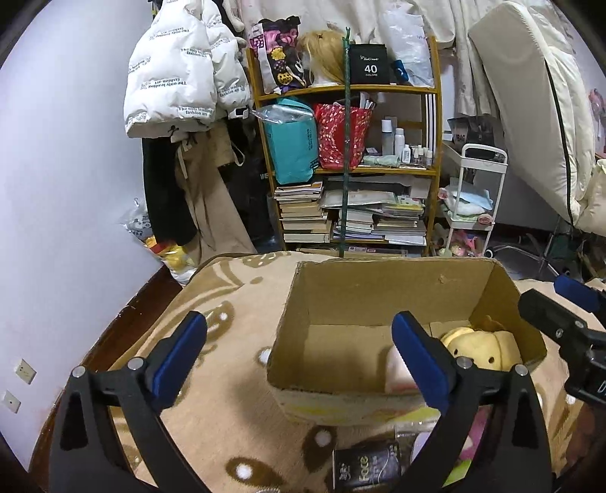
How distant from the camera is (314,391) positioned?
0.418 ft

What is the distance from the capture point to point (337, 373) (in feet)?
0.787

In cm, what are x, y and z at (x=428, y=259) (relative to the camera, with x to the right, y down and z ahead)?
(14.0, 1.3, 22.6)

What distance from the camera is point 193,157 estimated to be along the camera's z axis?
2.549 feet

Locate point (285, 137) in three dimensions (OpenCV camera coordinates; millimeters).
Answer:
(-51, -384, 758)

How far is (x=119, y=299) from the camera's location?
2.750 ft

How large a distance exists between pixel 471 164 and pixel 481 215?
0.670ft

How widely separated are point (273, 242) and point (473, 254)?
96.6 centimetres

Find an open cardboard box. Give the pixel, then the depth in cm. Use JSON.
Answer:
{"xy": [394, 288], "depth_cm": 25.0}

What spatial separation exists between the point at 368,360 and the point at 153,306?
3.757 ft

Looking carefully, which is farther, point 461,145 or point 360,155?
point 360,155

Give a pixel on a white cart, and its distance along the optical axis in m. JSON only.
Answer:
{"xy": [474, 205], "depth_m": 0.656}

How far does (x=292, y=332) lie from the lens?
213mm

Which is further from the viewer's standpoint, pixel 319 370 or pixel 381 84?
pixel 381 84

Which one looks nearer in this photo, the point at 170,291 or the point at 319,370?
the point at 319,370

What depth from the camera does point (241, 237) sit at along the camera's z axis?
39.49 inches

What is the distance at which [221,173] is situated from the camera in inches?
37.21

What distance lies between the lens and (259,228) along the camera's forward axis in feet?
3.623

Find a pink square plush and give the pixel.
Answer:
(398,374)

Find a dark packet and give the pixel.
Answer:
[366,467]

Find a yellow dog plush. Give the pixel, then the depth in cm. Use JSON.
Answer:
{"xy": [479, 349], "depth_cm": 16.4}

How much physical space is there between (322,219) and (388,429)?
85.7 cm
